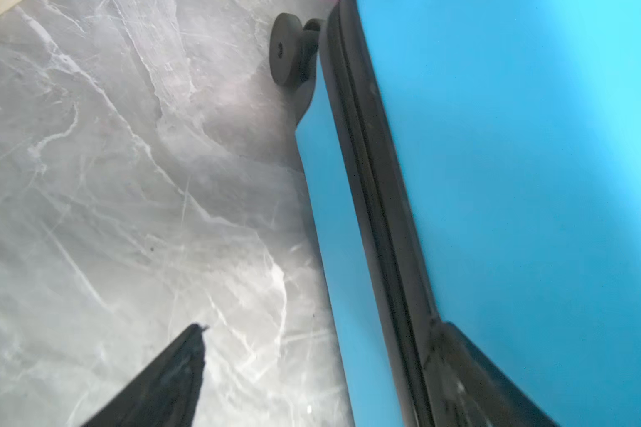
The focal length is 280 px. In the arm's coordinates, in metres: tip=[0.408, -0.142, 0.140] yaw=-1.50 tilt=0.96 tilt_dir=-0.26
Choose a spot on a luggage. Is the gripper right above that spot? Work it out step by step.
Luggage: at (513, 79)
Spot straight below the gripper: (249, 327)
Offset right in the image ≈ 0.033 m
Offset up in the image ≈ 0.066 m
Image right, in the arm's axes = (cos(yaw), sin(yaw)) = (cos(-1.50), sin(-1.50)) = (0.071, -0.997)
Image up, in the arm's axes = (-sin(yaw), cos(yaw)) = (0.997, 0.071)
Move = offset right × image right + offset up × image up = 0.033 × (0.071, -0.997) + 0.066 × (0.997, 0.071) = (0.068, -0.028) m
New position = tip + move = (0.408, -0.142) + (0.068, -0.028) = (0.476, -0.170) m
Distance to move = √(0.068² + (-0.028)²) = 0.074 m
Lined up (within 0.02 m)? 0.074 ≥ 0.02, so no
